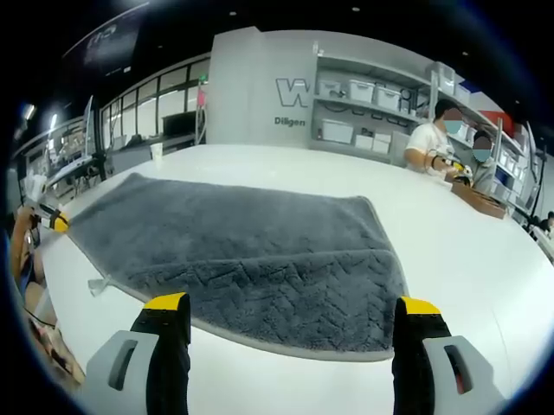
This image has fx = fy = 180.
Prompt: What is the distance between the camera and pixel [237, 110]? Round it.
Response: Measured from the camera, pixel [237, 110] is 2.4 m away.

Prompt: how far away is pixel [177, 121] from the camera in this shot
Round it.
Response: The estimated depth of pixel [177, 121] from the camera is 2.9 m.

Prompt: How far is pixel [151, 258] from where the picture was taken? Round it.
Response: From the lens, pixel [151, 258] is about 0.2 m away.

